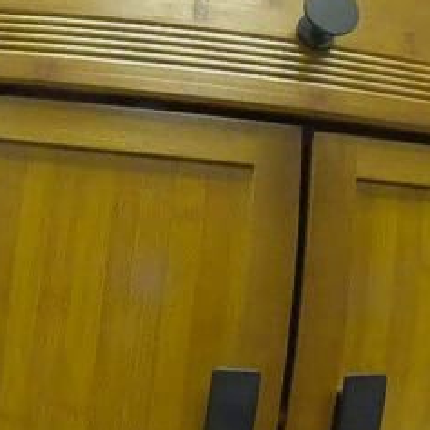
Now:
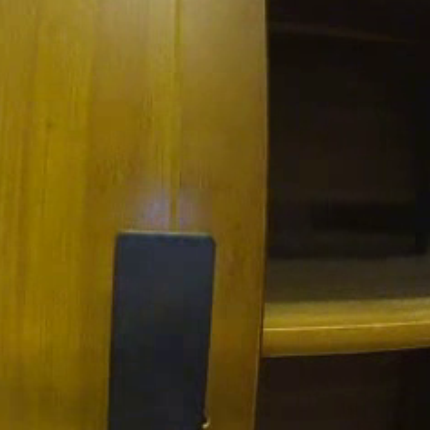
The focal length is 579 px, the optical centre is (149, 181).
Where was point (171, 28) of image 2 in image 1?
[245, 253]
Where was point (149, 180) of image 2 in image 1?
[225, 335]
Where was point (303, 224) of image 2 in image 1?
hidden
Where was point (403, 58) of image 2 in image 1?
hidden
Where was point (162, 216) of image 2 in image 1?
[230, 354]
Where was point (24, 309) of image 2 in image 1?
[150, 401]
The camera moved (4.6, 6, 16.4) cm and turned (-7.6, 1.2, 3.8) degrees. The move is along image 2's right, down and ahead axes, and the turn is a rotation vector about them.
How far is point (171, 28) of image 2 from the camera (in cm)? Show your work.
Match in image 1: (245, 253)
Lens distortion: too large to triangulate
Depth by eye ~ 20.5 cm
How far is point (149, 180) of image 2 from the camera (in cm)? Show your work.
Match in image 1: (225, 335)
Lens distortion: too large to triangulate
Depth by eye ~ 20.3 cm
